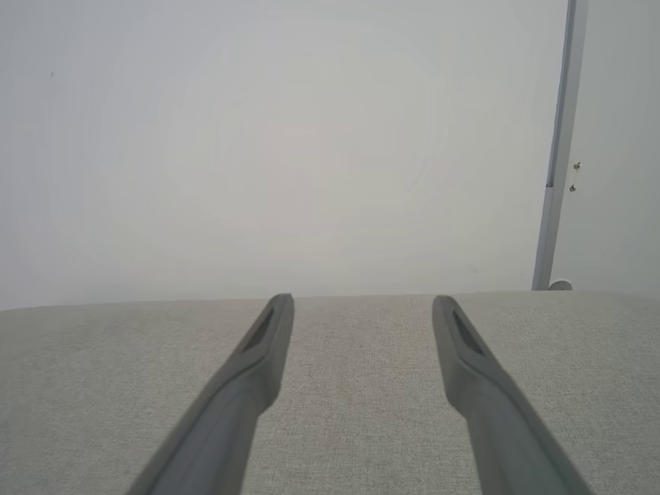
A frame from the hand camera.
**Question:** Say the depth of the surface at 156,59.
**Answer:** 53.6 centimetres

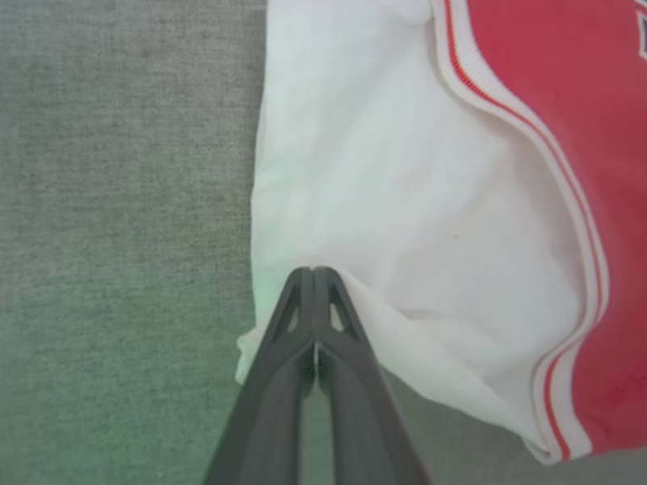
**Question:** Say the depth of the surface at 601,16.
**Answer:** 16.3 centimetres

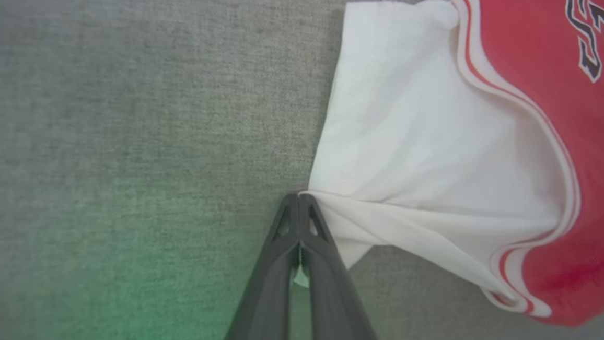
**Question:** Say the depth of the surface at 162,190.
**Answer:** 9.9 centimetres

